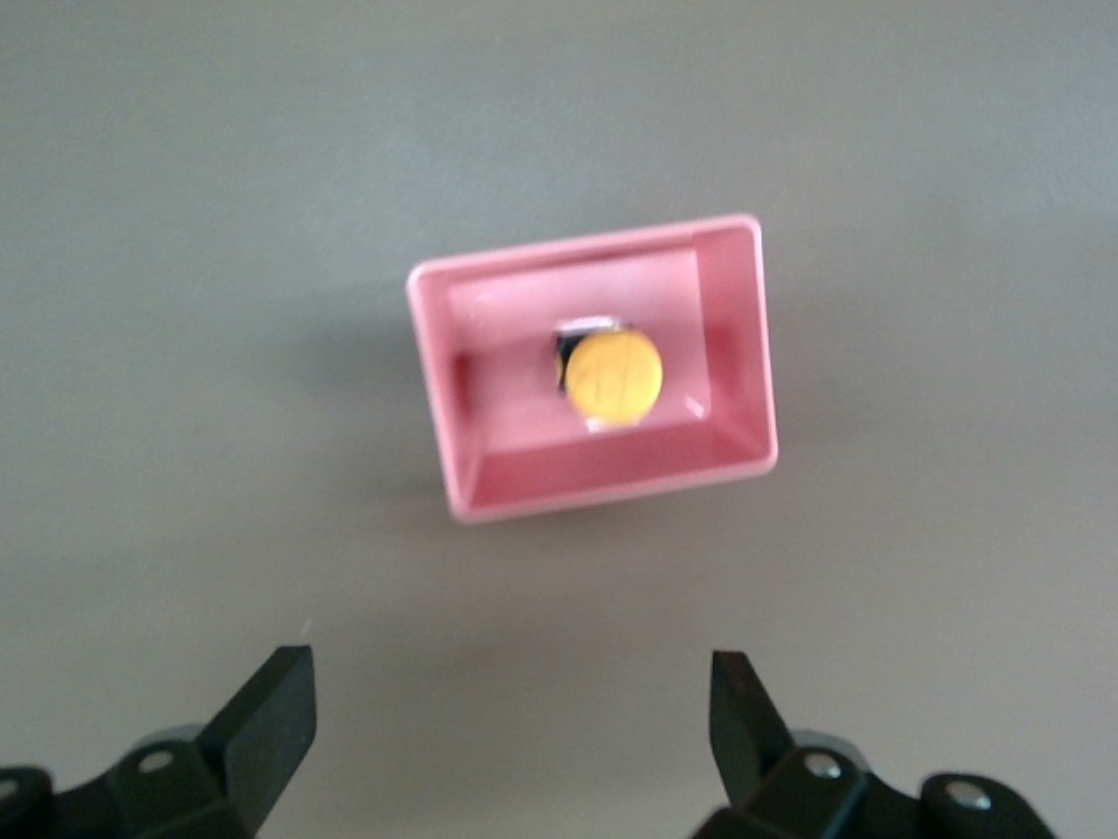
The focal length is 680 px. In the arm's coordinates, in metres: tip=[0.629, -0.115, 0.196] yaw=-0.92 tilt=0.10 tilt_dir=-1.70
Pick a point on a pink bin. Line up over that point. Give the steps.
Pink bin: pixel (517, 450)
Where the gripper would land: (511, 488)
Error right in the picture ≈ 0.004 m
Error up in the picture ≈ 0.008 m
Picture right, in the arm's axes = (cos(yaw), sin(yaw)) = (cos(-0.92), sin(-0.92)) = (0.606, -0.796)
Picture up, in the arm's axes = (-sin(yaw), cos(yaw)) = (0.796, 0.606)
Move = error right × picture right + error up × picture up = 0.004 × (0.606, -0.796) + 0.008 × (0.796, 0.606) = (0.009, 0.002) m
Goal = tip + move = (0.629, -0.115) + (0.009, 0.002) = (0.638, -0.113) m
Distance to move = √(0.009² + 0.002²) = 0.009 m
Lined up already (within 0.02 m)? 0.009 < 0.02, so yes
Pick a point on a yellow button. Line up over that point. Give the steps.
Yellow button: pixel (615, 371)
Where the gripper would land: (511, 488)
Error right in the picture ≈ 0.042 m
Error up in the picture ≈ 0.058 m
Picture right, in the arm's axes = (cos(yaw), sin(yaw)) = (cos(-0.92), sin(-0.92)) = (0.606, -0.796)
Picture up, in the arm's axes = (-sin(yaw), cos(yaw)) = (0.796, 0.606)
Move = error right × picture right + error up × picture up = 0.042 × (0.606, -0.796) + 0.058 × (0.796, 0.606) = (0.072, 0.002) m
Goal = tip + move = (0.629, -0.115) + (0.072, 0.002) = (0.701, -0.113) m
Distance to move = √(0.072² + 0.002²) = 0.072 m
Lined up already (within 0.02 m)? 0.072 ≥ 0.02, so no
